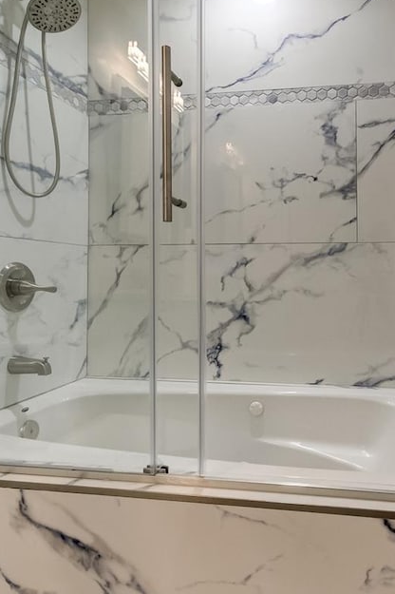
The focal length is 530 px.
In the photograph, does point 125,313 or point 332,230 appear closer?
point 125,313

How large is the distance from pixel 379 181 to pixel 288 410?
0.90 meters

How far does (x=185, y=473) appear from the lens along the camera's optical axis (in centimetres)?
111

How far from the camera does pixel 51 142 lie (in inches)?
58.8

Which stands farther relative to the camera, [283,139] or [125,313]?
[283,139]

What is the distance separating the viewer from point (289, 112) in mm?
2005

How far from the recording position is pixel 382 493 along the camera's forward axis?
98 cm

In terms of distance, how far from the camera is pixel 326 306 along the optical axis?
201cm

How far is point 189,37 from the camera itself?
4.19 ft

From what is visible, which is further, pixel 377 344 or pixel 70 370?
pixel 377 344

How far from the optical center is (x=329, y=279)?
1998mm

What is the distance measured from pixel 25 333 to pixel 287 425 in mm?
961

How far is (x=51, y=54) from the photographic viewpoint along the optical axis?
1.46m

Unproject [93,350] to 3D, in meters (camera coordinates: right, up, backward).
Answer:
(-0.28, -0.14, -1.44)

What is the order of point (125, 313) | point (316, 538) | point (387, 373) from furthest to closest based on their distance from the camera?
1. point (387, 373)
2. point (125, 313)
3. point (316, 538)

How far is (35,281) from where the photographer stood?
1551 mm

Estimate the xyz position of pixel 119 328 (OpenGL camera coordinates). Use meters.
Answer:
(-0.20, -0.08, -1.34)

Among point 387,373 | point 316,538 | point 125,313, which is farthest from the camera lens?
point 387,373

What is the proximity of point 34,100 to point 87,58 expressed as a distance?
0.22 meters

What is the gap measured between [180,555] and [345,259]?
1.29 m

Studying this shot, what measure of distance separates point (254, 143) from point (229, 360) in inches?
33.4

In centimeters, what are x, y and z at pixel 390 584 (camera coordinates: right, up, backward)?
(33, -49, -93)

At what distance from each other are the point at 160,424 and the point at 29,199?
766 mm
